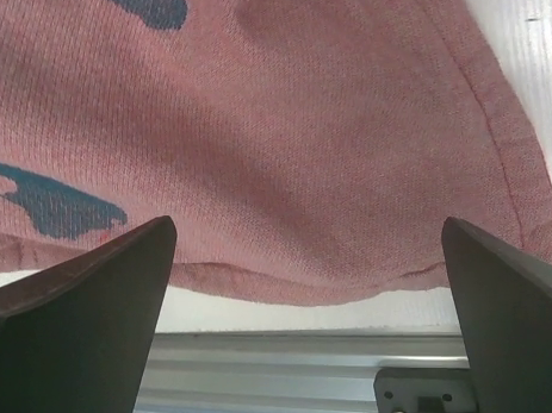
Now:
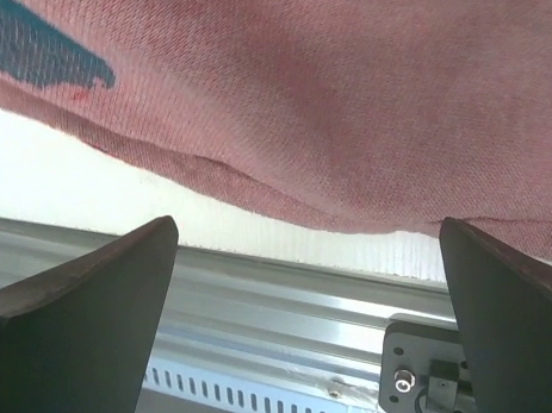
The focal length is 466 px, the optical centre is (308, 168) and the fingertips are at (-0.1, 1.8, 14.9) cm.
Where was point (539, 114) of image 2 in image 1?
[454, 167]
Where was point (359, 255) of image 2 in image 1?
[351, 319]
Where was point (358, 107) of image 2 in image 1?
[312, 200]
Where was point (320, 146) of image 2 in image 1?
[289, 237]
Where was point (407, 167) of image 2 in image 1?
[365, 235]
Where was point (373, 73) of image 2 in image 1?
[315, 172]
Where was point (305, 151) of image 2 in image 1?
[278, 243]
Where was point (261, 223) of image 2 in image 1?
[265, 309]
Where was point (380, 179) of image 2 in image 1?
[347, 251]
